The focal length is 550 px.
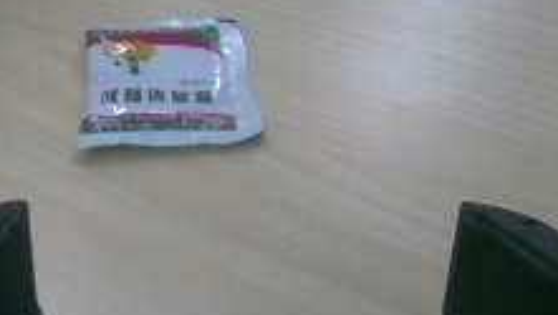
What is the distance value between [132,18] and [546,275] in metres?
0.224

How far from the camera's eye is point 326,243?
0.178 m

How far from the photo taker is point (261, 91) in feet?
0.748

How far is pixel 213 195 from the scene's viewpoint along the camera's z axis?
0.187m

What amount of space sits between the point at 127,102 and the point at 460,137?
126 millimetres

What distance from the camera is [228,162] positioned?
7.82 inches

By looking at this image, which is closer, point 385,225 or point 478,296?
point 478,296

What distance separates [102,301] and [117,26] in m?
0.134

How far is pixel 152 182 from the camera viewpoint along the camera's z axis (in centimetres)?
18.9

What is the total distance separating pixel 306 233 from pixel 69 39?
14.6 centimetres

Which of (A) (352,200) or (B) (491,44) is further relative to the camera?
(B) (491,44)

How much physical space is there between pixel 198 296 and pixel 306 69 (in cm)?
11.8

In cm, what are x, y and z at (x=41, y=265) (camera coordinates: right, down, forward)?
(-7.4, 3.4, 16.0)

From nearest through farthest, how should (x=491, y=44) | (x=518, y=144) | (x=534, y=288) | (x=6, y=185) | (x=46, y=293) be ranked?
1. (x=534, y=288)
2. (x=46, y=293)
3. (x=6, y=185)
4. (x=518, y=144)
5. (x=491, y=44)

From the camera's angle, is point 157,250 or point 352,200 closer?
point 157,250

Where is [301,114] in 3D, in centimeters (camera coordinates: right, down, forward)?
(0.8, -1.6, 22.0)

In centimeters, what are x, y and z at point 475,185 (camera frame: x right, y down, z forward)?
(6.7, 1.0, 20.3)

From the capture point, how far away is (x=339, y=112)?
224 millimetres

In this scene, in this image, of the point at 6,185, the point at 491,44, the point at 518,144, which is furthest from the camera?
the point at 491,44

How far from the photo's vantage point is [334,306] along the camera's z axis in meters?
0.163

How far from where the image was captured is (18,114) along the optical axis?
206 mm

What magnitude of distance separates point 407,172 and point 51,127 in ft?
0.438

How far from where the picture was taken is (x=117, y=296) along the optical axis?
15.7 cm
